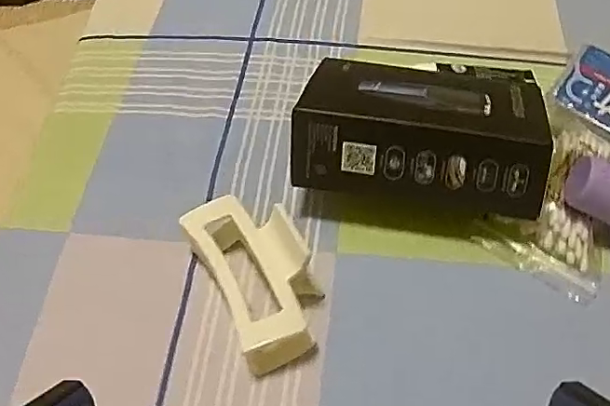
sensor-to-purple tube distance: 0.329 m
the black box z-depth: 0.323 m
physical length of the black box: 0.126 m
